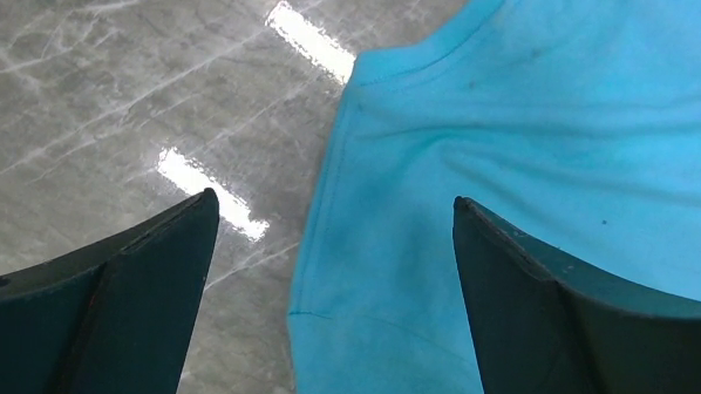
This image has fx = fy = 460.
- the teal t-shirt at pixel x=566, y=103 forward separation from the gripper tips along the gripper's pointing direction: 9.8 centimetres
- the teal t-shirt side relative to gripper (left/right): Right
